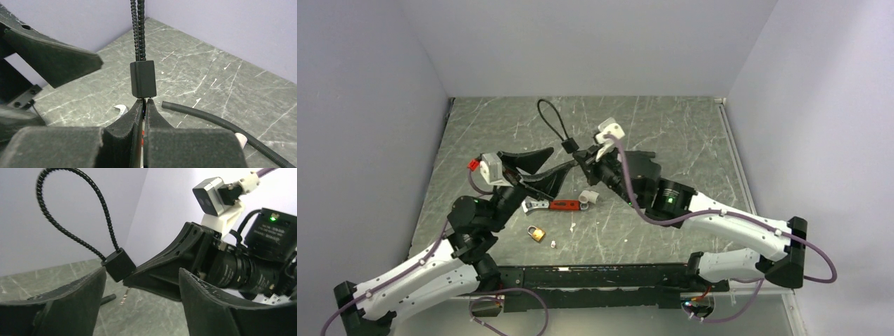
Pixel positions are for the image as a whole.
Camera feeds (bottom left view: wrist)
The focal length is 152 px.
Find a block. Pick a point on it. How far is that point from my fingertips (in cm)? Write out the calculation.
Where the fingertips would meet: at (141, 270), depth ≈ 14.9 cm
Block: at (119, 264), depth ≈ 18.7 cm
Ahead = object depth - fingertip depth = 18.7 - 14.9 = 3.8 cm
Right of the fingertips ≈ -3.0 cm
Down from the fingertips ≈ -0.3 cm
Distance = √(ahead² + right² + down²) = √(3.8² + (-3.0)² + (-0.3)²) = 4.9 cm
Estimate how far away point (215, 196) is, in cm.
17.4
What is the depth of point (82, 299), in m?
0.099
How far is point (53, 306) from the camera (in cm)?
6.9
